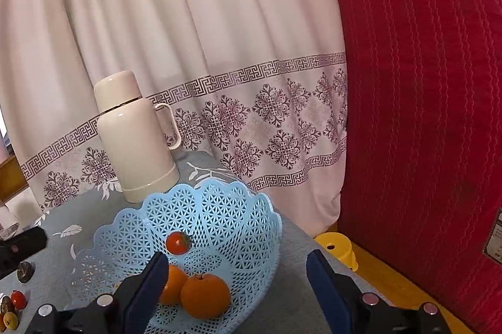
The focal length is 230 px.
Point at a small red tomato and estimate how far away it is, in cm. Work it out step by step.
Location: (177, 243)
Endpoints: (164, 243), (191, 243)
Size in the image = 191 - 164 = 27 px
Physical size ≈ 3.0 cm
Distance from the camera = focal length · physical size / size in the image = 230 · 3.0 / 27 = 25.6 cm
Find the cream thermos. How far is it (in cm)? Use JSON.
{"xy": [136, 139], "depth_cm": 36.8}
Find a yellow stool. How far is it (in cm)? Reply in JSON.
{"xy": [337, 247], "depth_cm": 93.0}
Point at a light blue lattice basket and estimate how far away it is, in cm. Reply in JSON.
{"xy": [239, 209], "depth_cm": 24.0}
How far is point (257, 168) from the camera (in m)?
0.822
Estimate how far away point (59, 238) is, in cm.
35.1
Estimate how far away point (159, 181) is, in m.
0.409
